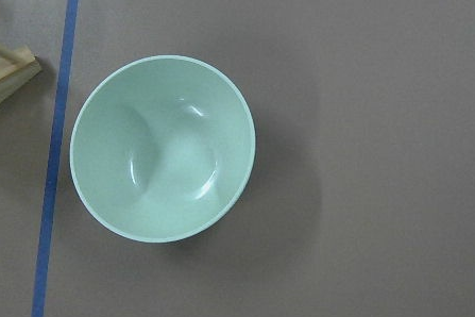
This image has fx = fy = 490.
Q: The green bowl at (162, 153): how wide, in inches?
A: 5.2 in.
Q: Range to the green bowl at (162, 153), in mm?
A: 397 mm.
